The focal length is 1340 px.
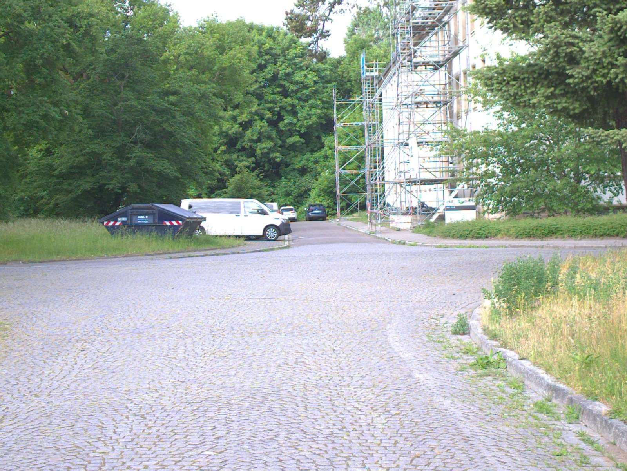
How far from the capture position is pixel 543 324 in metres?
14.4

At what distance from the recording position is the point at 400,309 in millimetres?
19244

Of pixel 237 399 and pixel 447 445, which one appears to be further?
pixel 237 399

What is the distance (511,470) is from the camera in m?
7.86

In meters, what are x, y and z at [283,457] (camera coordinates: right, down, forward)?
(-0.18, 1.35, 8.25)

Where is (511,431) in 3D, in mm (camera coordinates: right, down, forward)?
(1343, 1321, 9123)

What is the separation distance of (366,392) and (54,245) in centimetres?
3405

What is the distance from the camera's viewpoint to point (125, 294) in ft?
80.2

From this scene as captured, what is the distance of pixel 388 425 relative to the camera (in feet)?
30.6

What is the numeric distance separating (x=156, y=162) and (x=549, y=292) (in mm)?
63258

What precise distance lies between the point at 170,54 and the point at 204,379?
65.4 meters

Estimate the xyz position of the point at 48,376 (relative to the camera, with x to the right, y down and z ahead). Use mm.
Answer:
(-2575, 1359, 13030)

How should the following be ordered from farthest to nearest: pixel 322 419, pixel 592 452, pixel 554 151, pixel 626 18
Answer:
1. pixel 554 151
2. pixel 626 18
3. pixel 322 419
4. pixel 592 452

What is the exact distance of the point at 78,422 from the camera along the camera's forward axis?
9.70 meters

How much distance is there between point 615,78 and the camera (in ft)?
63.7

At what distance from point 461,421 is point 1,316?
41.9ft

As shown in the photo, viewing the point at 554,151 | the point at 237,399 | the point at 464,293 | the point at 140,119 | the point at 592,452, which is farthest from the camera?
the point at 140,119

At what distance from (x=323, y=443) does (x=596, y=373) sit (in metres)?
3.13

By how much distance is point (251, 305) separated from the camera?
2048 centimetres

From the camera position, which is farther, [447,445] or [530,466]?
[447,445]

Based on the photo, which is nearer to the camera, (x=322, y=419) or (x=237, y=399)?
(x=322, y=419)

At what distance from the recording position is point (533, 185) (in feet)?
160

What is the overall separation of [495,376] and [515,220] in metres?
37.4
